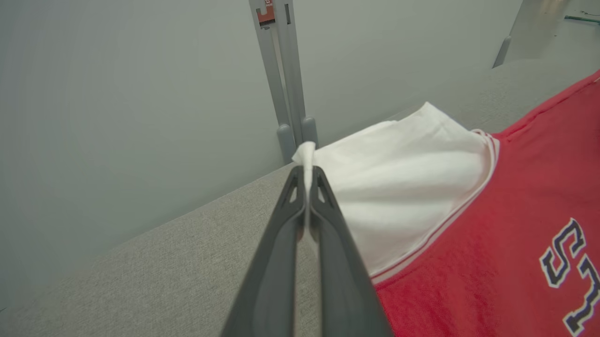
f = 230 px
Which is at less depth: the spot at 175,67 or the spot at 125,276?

the spot at 125,276

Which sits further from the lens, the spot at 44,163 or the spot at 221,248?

the spot at 44,163

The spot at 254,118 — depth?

55.3 centimetres

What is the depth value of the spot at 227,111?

51.2 centimetres

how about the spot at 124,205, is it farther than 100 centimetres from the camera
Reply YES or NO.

NO

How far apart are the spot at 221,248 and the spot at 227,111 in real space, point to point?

34.9 centimetres

